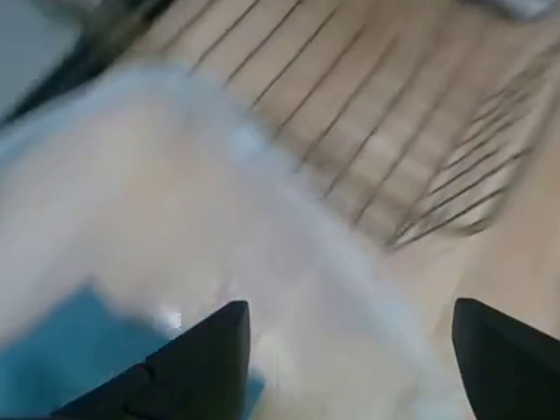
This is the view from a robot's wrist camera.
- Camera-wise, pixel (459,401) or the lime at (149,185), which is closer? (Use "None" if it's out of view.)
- None
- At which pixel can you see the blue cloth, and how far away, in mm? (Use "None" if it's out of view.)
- (49,361), 252 millimetres
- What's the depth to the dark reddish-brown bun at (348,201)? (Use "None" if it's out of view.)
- None
